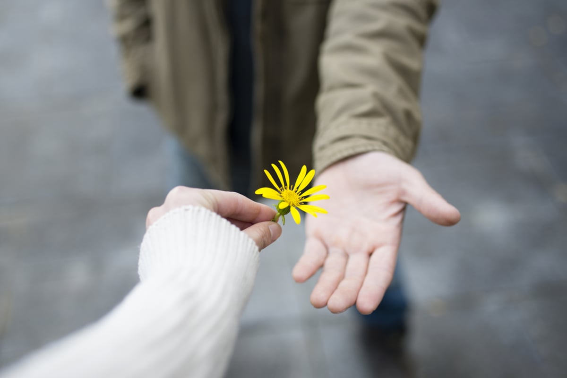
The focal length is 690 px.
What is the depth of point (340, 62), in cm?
86.2
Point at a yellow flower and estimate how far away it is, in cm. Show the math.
Position in the image: (293, 193)
Endpoints: (263, 172), (326, 210)
Size in pixels = sqrt((326 - 263)^2 + (210 - 172)^2) = 74 px
Physical size: about 6.5 cm
Distance from the camera = focal length * physical size / size in pixels = 690 * 6.5 / 74 = 60.6 cm
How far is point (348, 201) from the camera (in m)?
0.757
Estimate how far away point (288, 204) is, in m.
0.607
